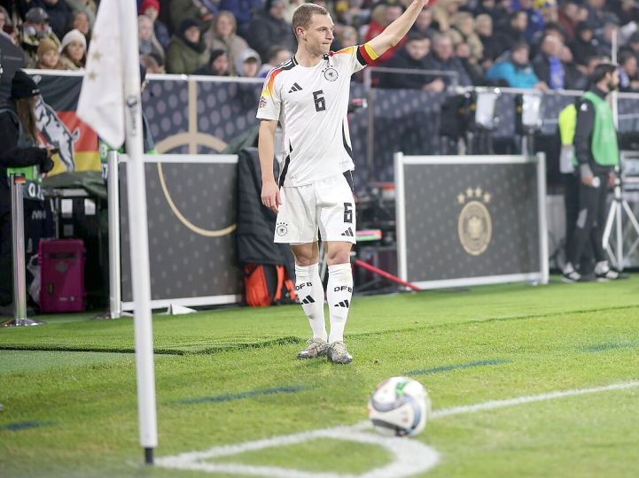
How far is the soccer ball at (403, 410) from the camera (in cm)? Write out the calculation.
Edges: (367, 406), (430, 406)
Actual size ≈ 24.6 cm
Size in pixels = 430 - 367 = 63 px
Focal length ≈ 1200 px
Depth = focal length * actual size / size in pixels = 1200 * 24.6 / 63 = 468.6 cm
